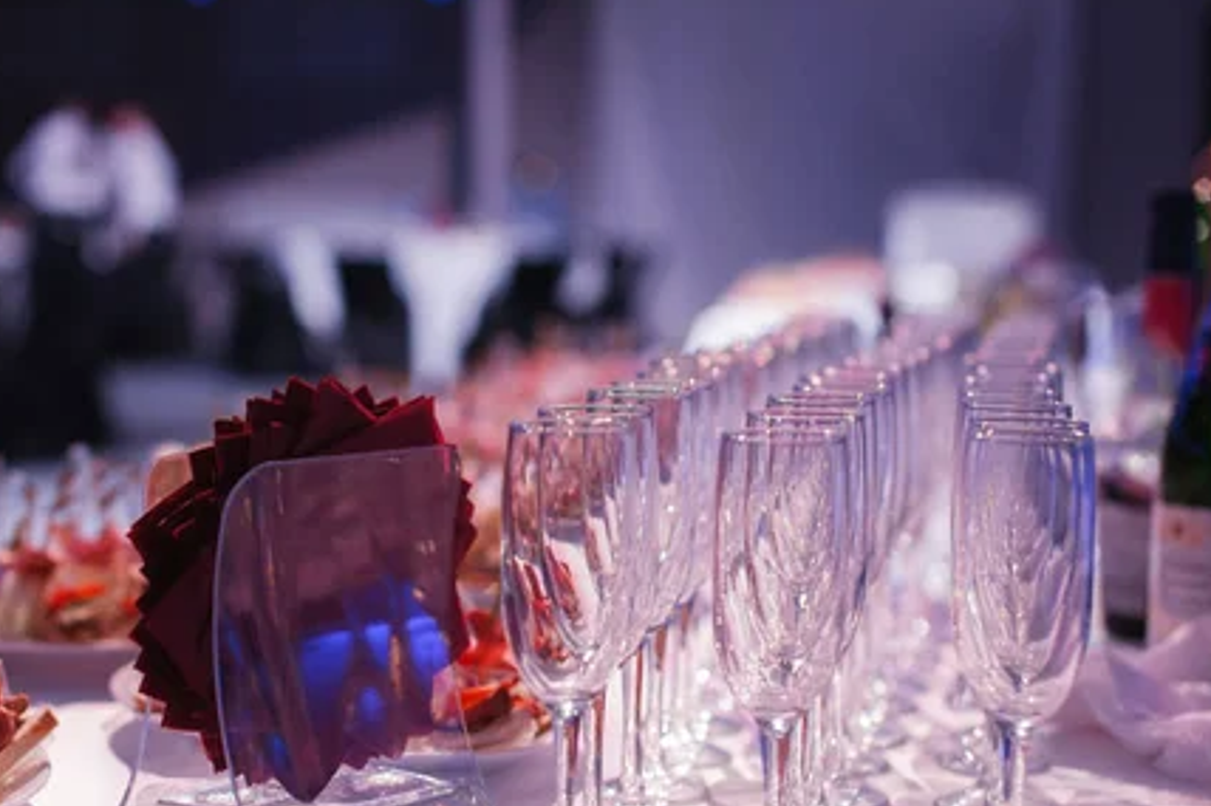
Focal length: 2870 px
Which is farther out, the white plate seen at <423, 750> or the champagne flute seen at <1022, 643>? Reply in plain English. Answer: It would be the white plate.
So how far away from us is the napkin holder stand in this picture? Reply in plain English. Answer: Close to 115.8 cm.
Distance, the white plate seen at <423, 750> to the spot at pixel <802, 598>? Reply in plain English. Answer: ~24.2 cm
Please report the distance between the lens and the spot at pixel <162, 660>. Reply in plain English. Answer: Roughly 117.2 cm from the viewpoint.
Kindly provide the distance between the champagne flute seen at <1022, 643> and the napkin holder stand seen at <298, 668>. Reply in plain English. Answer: Approximately 29.0 cm.
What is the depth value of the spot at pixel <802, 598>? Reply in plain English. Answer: It's roughly 107.7 cm from the lens.
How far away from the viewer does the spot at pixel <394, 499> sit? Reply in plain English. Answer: 118.8 cm.
